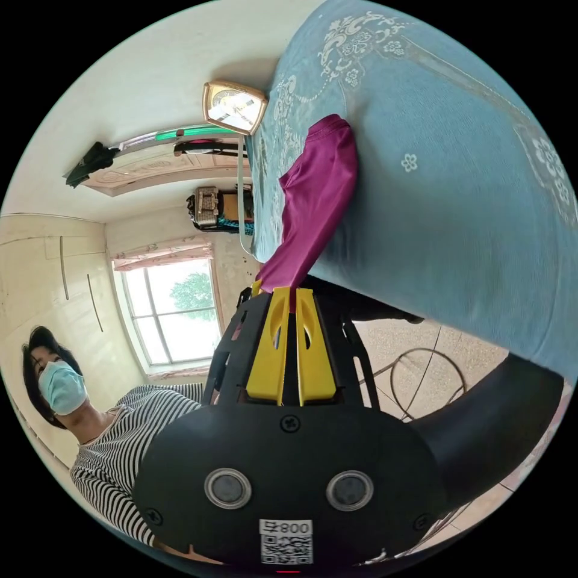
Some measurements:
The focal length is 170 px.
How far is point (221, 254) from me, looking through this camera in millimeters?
Along the camera's viewing axis, point (221, 254) is 3118 millimetres out.
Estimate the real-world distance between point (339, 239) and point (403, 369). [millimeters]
Point (339, 239) and point (403, 369) sit about 882 millimetres from each other.
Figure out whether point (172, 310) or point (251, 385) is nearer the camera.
Weighing point (251, 385) against point (172, 310) for camera distance, the nearer is point (251, 385).
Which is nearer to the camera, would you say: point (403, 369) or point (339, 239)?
Between point (403, 369) and point (339, 239), the one closer to the camera is point (339, 239).
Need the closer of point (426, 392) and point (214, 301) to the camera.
Of the two, point (426, 392) and point (214, 301), the one nearest the camera is point (426, 392).
